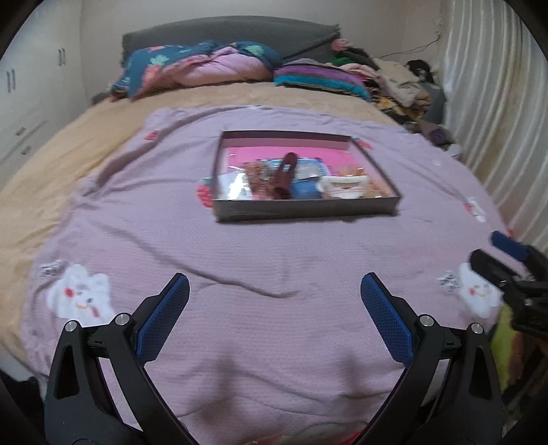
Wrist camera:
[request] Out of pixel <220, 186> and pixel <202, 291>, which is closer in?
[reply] Pixel <202, 291> is nearer.
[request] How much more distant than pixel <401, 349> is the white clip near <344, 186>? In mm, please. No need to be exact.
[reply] 233 millimetres more distance.
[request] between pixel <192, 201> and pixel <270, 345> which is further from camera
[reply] The more distant is pixel <192, 201>.
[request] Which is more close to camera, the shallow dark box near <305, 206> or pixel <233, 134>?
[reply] Closer: the shallow dark box near <305, 206>
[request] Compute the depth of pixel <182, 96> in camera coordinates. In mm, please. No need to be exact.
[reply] 867 millimetres.
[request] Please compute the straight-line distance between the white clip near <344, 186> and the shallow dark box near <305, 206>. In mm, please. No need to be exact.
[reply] Roughly 67 millimetres in a straight line.
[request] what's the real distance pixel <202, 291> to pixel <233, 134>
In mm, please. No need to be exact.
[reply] Around 335 millimetres, point to point.
